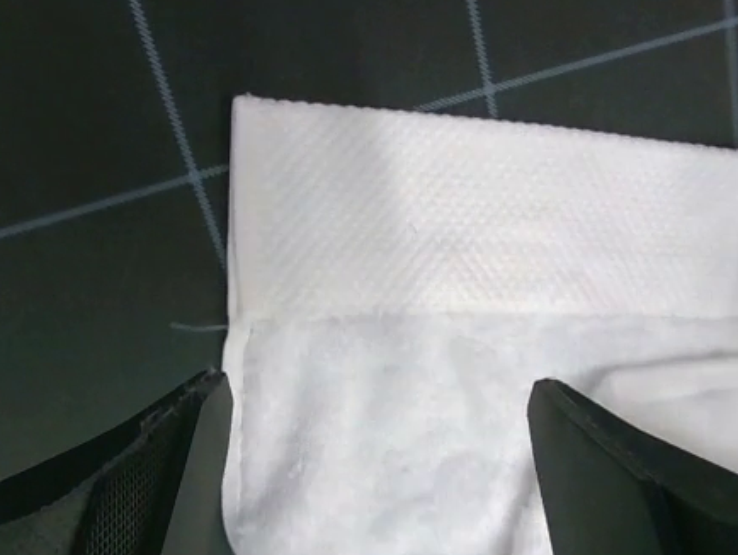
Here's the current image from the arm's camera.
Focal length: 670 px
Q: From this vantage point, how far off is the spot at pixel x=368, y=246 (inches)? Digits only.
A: 9.7
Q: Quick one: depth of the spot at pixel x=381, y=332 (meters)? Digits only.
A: 0.255
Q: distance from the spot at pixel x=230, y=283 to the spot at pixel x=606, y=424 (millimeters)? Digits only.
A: 158
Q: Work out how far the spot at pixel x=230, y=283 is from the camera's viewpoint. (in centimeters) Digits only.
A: 23.7
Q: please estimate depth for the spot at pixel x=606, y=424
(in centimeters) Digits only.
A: 10.8
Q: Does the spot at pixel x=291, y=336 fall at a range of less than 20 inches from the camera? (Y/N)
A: Y.
